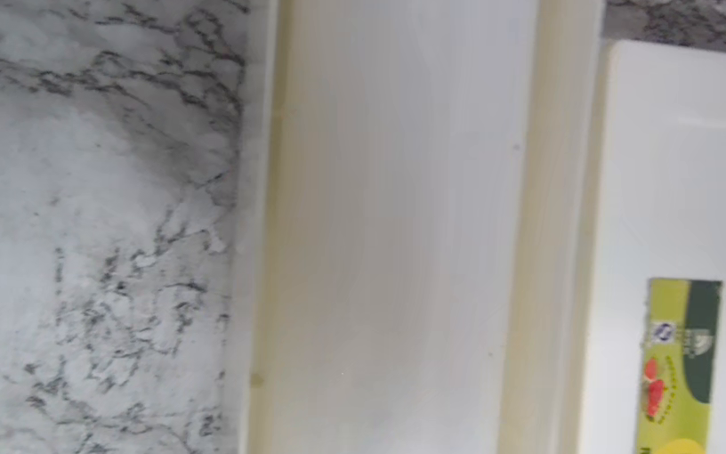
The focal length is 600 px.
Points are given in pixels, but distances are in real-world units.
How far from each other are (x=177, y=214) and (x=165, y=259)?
14 millimetres

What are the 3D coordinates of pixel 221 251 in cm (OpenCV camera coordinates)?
(-4.7, 0.8, 19.3)

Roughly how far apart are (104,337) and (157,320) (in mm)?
17

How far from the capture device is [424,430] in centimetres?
13.3

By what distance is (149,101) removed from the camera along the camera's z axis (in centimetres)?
18.7

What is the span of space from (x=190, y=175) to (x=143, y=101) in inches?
1.02

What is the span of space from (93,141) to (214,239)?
0.153ft

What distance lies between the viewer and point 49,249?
179 millimetres

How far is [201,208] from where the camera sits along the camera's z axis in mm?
192

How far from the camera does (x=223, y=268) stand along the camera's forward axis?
19.3 centimetres

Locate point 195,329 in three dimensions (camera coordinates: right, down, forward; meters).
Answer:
(-0.055, 0.032, 0.191)

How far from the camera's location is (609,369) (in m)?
0.189

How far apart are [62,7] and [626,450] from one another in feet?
0.713

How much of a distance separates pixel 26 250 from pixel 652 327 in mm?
197

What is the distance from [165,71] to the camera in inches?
7.42

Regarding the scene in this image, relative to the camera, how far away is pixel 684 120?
19.7 cm

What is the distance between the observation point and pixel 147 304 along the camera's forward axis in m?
0.187

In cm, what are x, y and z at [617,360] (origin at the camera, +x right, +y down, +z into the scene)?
(7.9, 4.0, 19.0)
